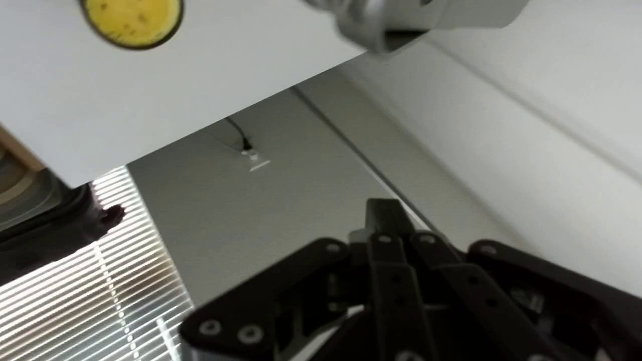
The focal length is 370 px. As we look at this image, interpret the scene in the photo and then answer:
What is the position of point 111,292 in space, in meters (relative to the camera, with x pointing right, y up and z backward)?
(-0.533, -0.281, -0.937)

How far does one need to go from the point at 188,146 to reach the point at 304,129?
353 millimetres

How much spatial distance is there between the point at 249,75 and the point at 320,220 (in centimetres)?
50.0

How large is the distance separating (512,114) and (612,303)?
775mm

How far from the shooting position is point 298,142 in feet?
3.698

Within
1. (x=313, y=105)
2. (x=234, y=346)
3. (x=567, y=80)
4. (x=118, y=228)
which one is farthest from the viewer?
(x=313, y=105)

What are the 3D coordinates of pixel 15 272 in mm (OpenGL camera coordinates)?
(-758, -223, -915)

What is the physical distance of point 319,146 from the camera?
1122 mm

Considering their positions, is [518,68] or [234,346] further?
[518,68]

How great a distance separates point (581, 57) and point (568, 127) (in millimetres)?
133

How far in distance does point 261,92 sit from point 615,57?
1.840ft

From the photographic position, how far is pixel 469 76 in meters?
0.827

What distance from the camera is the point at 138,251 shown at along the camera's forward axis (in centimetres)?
99.4

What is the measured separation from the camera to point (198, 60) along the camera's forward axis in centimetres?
52.6

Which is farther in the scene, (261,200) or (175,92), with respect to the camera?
(261,200)

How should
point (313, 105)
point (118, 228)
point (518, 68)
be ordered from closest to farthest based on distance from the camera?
point (518, 68)
point (118, 228)
point (313, 105)

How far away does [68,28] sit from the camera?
407 mm

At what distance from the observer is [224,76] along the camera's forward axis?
0.574m

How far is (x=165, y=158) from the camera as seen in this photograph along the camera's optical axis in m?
1.078

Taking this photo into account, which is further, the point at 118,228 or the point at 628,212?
the point at 118,228

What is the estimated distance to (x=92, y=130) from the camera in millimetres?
510

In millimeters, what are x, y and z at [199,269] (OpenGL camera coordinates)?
(-301, -218, -916)

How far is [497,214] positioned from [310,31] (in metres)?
0.692
